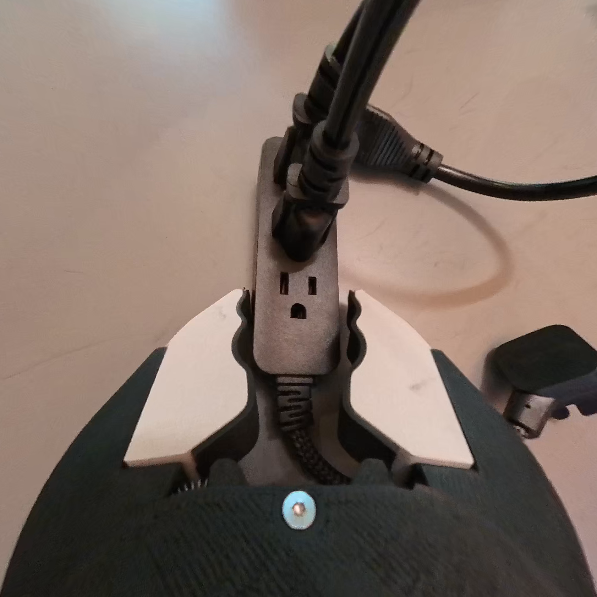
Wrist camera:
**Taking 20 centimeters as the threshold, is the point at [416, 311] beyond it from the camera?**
No.

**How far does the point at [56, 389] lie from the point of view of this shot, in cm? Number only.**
12.9

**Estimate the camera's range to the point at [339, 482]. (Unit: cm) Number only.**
12.0

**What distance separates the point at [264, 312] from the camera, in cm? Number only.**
12.2

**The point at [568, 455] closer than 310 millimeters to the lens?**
Yes.

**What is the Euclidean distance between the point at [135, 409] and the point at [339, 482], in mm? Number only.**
93

